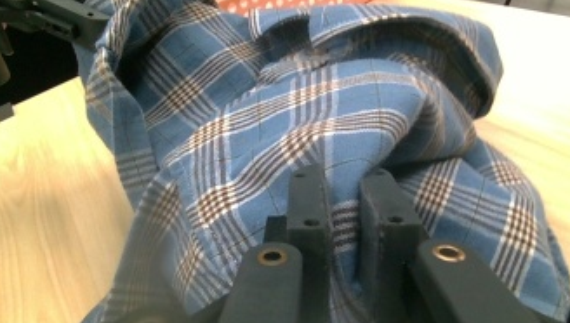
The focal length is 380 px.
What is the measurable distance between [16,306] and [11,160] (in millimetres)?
205

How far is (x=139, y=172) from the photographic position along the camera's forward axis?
0.553ft

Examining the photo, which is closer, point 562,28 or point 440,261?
point 440,261

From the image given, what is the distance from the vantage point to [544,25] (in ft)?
1.217

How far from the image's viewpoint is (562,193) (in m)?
0.221

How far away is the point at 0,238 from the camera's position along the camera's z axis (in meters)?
0.314

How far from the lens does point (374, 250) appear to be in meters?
0.077

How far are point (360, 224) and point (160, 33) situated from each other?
143 millimetres

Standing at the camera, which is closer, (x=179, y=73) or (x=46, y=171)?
(x=179, y=73)

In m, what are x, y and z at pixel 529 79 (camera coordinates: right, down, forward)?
(0.208, -0.070, 0.312)

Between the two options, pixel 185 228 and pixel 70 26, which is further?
pixel 70 26

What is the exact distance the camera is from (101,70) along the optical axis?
16.8cm

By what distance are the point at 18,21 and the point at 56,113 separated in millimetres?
297

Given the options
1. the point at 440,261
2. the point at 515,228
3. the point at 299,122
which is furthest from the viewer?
the point at 299,122

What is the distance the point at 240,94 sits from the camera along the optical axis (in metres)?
0.178

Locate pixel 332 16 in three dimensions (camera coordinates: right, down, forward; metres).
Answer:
(0.020, -0.061, 0.161)

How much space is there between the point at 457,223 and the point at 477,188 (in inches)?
0.55

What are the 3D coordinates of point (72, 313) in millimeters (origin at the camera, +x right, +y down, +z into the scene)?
(-135, 97, 242)

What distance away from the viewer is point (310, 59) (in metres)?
0.168

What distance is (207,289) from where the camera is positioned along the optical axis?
0.107 meters

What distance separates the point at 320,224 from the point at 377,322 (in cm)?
2.5

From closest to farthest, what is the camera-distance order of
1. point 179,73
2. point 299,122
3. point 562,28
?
point 299,122, point 179,73, point 562,28

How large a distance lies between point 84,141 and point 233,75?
28.8 cm
